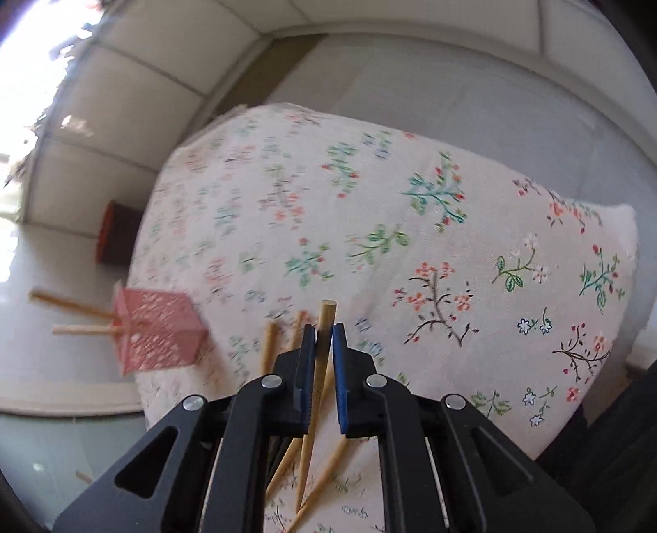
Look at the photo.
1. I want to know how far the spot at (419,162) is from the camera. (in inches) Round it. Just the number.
6
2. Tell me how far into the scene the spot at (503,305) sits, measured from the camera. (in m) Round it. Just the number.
0.12
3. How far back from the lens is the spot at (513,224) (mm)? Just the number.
121
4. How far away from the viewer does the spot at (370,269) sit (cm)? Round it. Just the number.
17
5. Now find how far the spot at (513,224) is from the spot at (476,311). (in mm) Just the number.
59
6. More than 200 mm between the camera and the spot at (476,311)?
no
